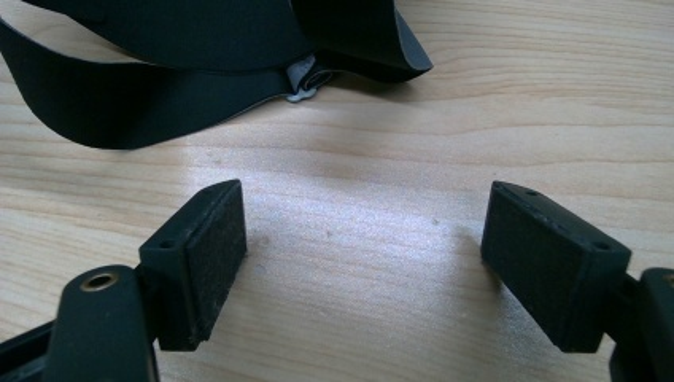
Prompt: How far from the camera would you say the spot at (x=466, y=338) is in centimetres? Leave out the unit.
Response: 9.4

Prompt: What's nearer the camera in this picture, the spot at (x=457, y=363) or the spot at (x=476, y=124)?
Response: spot at (x=457, y=363)

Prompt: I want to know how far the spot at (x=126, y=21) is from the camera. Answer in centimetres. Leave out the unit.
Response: 13.8

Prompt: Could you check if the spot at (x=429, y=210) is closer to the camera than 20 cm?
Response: yes

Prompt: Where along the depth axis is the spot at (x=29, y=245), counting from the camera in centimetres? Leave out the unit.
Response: 10.6

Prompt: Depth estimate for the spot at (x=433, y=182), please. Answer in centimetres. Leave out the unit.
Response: 11.6

